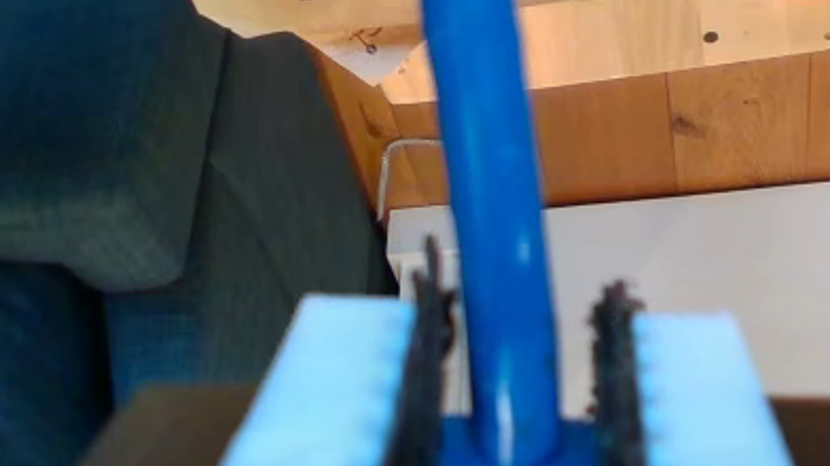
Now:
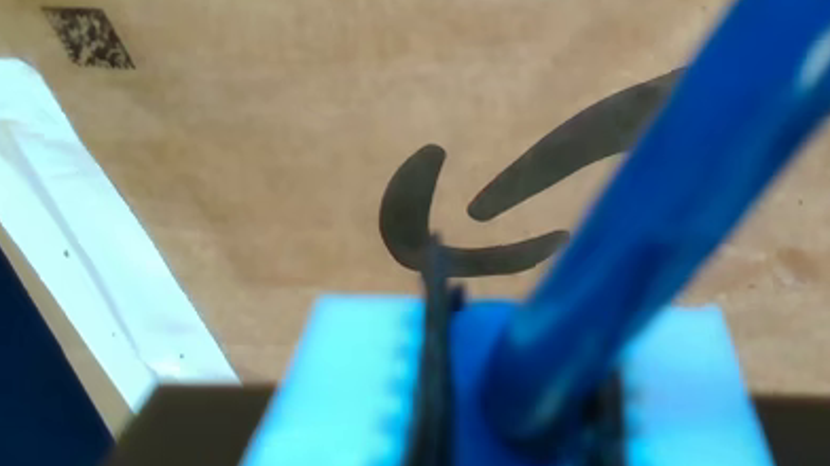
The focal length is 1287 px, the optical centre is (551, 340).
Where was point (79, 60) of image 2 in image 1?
out of view
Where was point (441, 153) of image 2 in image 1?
out of view
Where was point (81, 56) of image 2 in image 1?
out of view
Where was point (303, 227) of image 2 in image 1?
out of view
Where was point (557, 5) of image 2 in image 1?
out of view
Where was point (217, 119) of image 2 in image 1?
out of view
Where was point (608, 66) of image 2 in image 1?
out of view
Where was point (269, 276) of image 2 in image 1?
out of view
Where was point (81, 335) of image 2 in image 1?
out of view
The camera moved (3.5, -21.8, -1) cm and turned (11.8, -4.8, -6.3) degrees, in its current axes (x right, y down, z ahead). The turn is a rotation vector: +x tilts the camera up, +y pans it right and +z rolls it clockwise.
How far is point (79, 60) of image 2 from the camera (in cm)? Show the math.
In image 1: out of view, so can't triangulate
Depth by eye ≈ 34.3 cm
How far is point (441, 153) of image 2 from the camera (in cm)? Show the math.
In image 1: out of view, so can't triangulate
Depth by eye ≈ 34.8 cm
